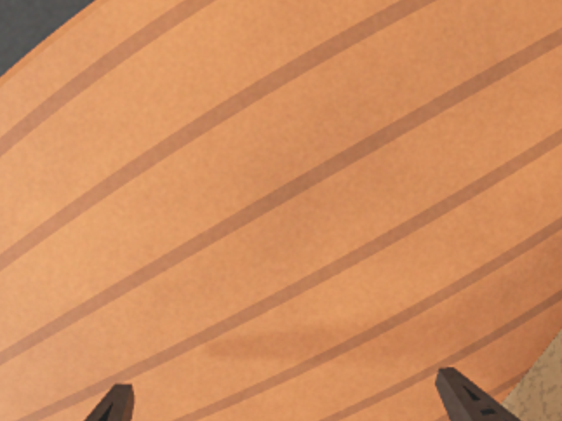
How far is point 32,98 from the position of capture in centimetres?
8.0

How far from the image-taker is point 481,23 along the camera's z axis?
0.08 metres

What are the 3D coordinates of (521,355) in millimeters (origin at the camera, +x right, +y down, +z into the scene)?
(61, 36, 108)

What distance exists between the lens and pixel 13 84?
7.9cm

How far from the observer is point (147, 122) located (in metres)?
0.08

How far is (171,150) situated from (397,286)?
0.05 m

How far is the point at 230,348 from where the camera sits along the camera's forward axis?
3.99 inches

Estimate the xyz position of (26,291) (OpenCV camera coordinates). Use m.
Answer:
(-0.055, 0.017, 0.094)

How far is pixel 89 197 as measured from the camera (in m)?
0.09

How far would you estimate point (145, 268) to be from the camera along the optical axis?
0.09m

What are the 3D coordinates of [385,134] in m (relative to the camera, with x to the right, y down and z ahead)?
(0.019, -0.014, 0.087)

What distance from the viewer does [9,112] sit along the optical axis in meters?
0.08

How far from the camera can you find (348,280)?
0.319 ft

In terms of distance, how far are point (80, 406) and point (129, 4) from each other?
0.09m
